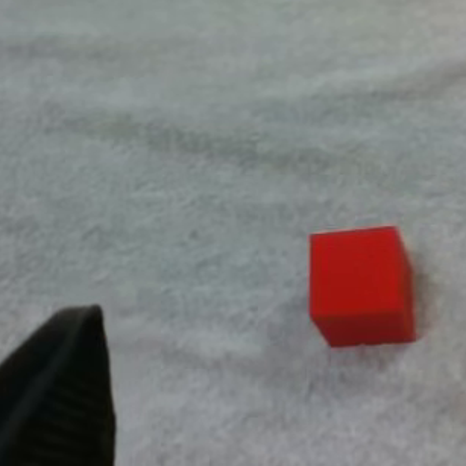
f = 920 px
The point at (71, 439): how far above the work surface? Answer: It's 297mm up.
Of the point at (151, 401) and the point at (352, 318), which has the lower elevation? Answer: The point at (151, 401) is lower.
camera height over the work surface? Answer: It's 389mm up.
